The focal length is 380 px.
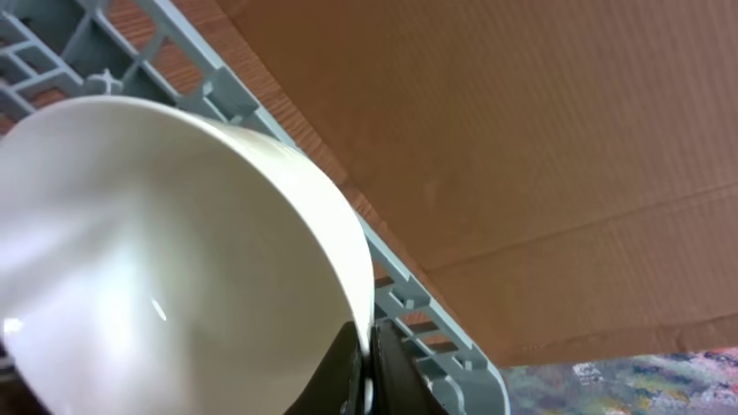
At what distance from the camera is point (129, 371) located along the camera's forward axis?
12.6 centimetres

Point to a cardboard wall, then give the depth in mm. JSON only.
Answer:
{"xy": [554, 137], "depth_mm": 339}

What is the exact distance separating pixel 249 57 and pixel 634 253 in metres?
0.44

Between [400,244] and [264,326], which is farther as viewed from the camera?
[400,244]

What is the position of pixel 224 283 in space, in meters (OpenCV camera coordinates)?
(-0.055, 0.030, 0.146)

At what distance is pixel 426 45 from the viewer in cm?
32.4

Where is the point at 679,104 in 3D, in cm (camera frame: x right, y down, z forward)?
(25.1, -8.1, 29.6)

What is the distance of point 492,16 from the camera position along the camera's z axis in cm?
29.6

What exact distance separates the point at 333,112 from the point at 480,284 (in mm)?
276

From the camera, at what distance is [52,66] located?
0.21 meters

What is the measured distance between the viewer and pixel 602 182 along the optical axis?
351 millimetres

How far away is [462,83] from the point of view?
0.34 meters

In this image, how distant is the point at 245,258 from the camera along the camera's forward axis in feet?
0.47

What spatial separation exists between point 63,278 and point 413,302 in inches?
8.95

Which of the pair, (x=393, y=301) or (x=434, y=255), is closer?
(x=393, y=301)

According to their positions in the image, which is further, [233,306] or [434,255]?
[434,255]

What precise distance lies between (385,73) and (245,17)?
0.473 ft

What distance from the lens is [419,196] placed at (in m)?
0.42

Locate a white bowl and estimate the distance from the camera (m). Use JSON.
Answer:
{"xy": [162, 254], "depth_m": 0.142}
